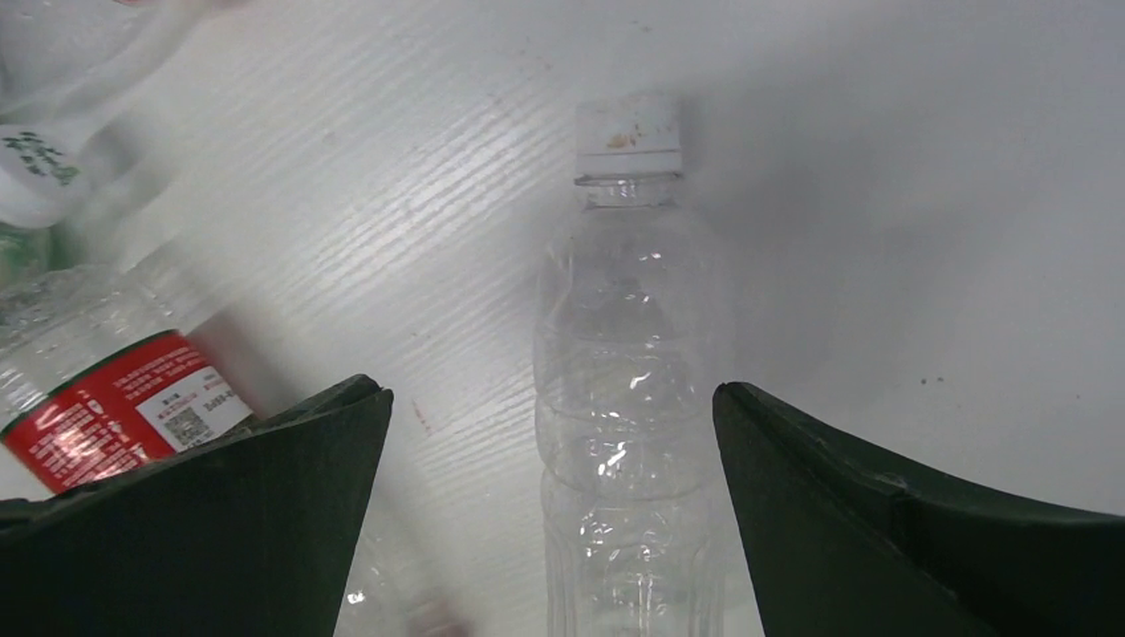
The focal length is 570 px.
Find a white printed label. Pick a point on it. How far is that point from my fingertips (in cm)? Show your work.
Where the fingertips would meet: at (548, 386), depth ≈ 14.9 cm
White printed label: at (197, 410), depth ≈ 19.9 cm
Forward = object depth − fingertip depth = 19.9 − 14.9 = 5.0 cm
Right of the fingertips ≈ -12.4 cm
Down from the fingertips ≈ 1.5 cm
Distance = √(forward² + right² + down²) = √(5.0² + (-12.4)² + 1.5²) = 13.5 cm
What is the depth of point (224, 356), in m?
0.237
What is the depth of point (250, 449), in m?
0.091
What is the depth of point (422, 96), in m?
0.201
